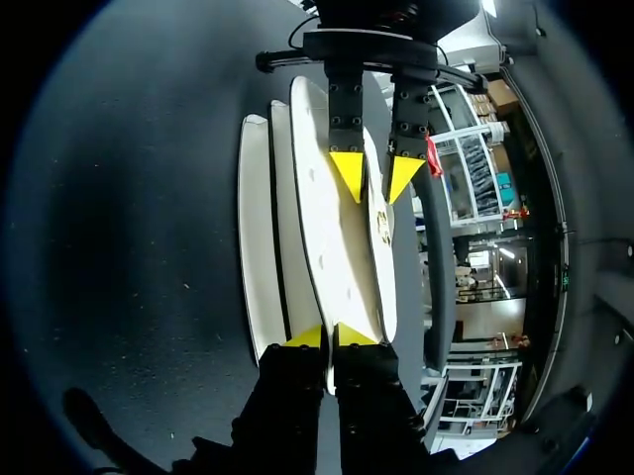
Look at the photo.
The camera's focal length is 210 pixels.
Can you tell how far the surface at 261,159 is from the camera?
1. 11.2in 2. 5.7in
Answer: 2. 5.7in
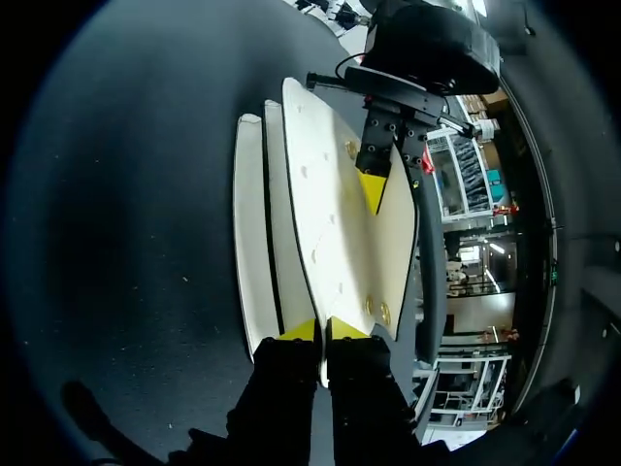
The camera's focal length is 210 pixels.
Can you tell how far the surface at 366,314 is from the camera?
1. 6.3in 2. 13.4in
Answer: 1. 6.3in
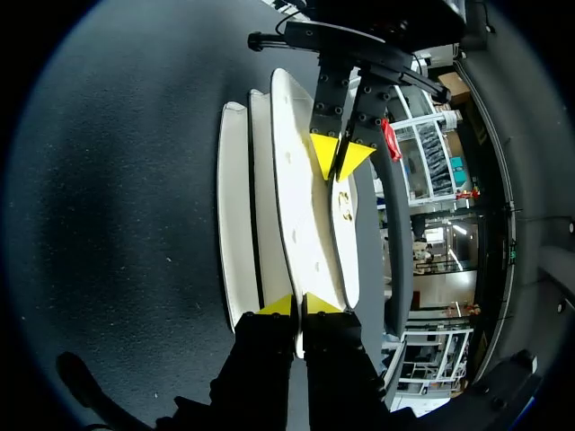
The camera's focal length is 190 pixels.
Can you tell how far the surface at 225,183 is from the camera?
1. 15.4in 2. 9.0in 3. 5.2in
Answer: 3. 5.2in
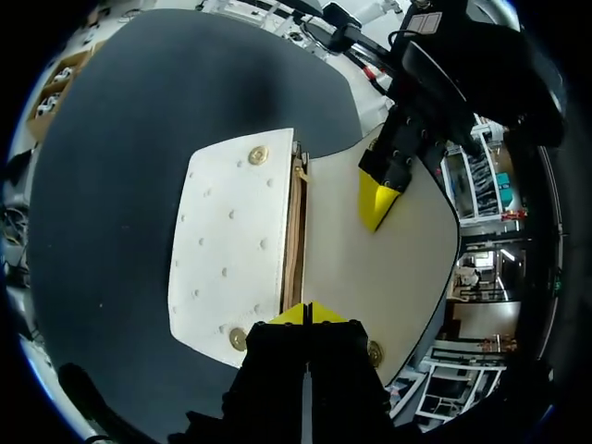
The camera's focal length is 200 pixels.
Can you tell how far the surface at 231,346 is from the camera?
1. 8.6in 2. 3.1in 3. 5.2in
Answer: 3. 5.2in
